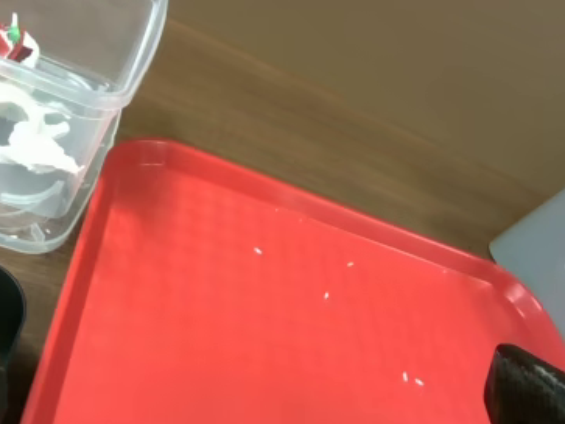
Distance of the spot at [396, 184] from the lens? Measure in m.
around 0.548 m
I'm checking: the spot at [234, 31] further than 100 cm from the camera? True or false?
false
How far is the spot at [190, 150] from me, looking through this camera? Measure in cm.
around 37.9 cm
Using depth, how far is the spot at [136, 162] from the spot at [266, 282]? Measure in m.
around 0.127 m
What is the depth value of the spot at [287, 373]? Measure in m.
around 0.301 m
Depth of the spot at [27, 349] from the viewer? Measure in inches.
around 9.2 in
